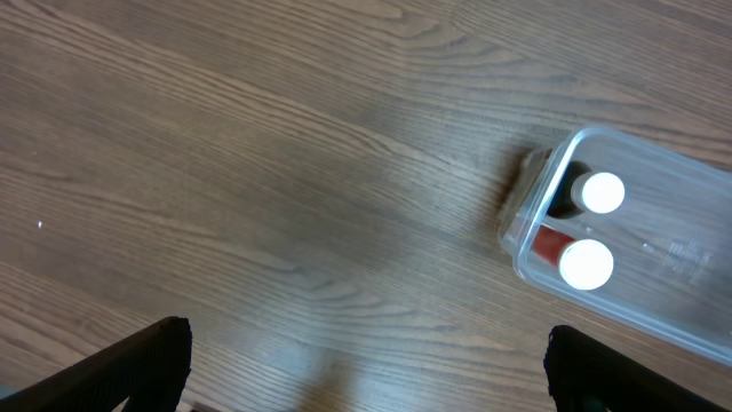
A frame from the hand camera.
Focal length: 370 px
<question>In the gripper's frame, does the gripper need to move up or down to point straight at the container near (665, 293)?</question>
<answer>Down.</answer>
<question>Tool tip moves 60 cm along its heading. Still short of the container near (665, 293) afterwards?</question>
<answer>Nope.</answer>
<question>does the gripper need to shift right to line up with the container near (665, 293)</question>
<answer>Yep.</answer>
